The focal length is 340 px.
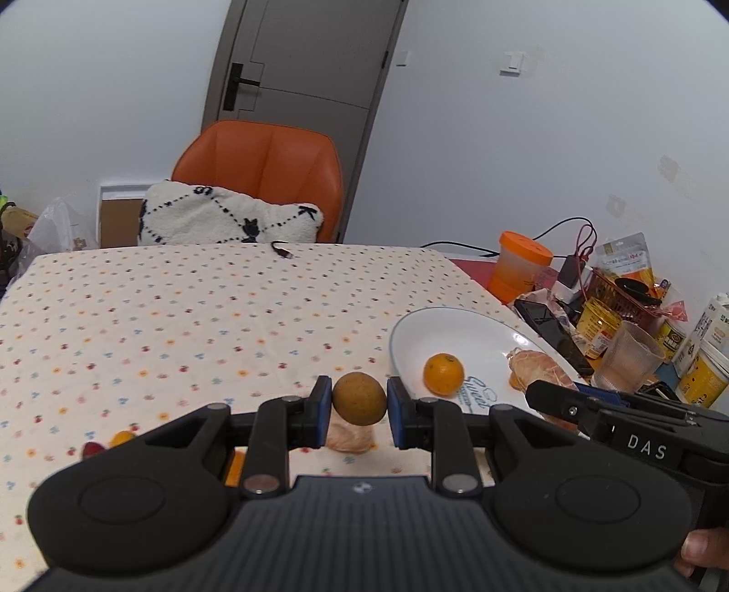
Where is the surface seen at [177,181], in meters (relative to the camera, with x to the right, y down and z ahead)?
(-0.481, -0.320, 0.750)

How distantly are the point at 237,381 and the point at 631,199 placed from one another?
97.5 cm

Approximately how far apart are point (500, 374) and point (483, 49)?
128.9 centimetres

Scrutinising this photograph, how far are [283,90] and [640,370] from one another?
1689 mm

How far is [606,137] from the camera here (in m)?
0.686

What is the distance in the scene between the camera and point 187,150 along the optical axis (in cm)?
76.5

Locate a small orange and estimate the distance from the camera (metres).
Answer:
[443, 375], 0.291 metres

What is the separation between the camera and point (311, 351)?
12.75 inches

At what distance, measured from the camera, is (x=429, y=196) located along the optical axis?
1365mm

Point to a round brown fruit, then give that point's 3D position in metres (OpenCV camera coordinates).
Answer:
(359, 397), at (-0.001, 0.040, 0.142)

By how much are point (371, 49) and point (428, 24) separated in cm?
34.1

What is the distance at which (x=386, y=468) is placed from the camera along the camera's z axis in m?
0.230

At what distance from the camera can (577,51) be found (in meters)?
0.674

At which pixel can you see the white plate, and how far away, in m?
(456, 328), 0.378 m

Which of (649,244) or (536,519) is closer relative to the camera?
(536,519)

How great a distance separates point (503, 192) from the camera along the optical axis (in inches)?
41.21

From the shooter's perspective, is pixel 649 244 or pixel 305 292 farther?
pixel 649 244

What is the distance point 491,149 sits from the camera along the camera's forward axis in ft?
3.478

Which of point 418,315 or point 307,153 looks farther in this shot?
point 307,153

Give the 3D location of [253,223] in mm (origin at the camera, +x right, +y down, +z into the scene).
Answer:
(-271, -200, 797)

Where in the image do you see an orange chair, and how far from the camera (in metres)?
(260, 173), 0.875 metres
